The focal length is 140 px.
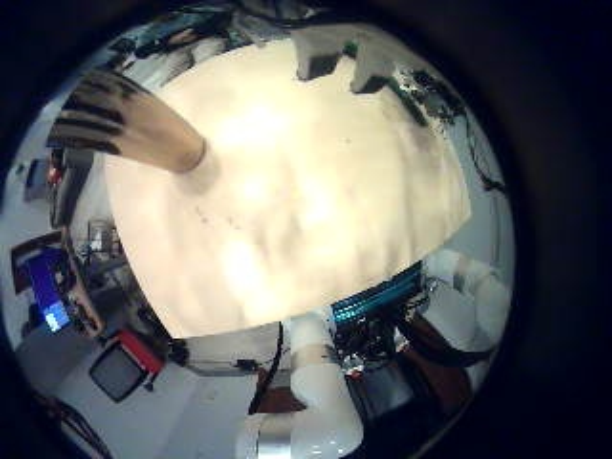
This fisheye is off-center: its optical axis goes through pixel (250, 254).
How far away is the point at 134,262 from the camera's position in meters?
0.35

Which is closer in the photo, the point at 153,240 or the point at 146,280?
the point at 153,240

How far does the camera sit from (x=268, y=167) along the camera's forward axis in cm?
24.1

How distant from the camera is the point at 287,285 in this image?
29.2cm

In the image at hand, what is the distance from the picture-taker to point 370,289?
1.045 ft

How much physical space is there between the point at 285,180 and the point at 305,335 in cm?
31.2

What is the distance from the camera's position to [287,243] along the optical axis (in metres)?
0.27

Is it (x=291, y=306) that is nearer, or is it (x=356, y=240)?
(x=356, y=240)

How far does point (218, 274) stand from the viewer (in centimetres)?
31.1

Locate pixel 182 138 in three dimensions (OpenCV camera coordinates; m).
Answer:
(-0.111, -0.186, 0.173)

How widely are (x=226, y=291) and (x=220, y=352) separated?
4.893ft

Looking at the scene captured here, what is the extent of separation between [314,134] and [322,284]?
0.993 ft

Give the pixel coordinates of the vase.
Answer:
(138,125)

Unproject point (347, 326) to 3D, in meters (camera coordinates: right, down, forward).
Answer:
(0.279, 0.210, 0.344)

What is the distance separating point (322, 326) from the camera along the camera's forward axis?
0.29 metres

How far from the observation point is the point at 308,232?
259 mm

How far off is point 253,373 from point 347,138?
74.46 inches

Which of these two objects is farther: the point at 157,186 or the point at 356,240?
the point at 157,186
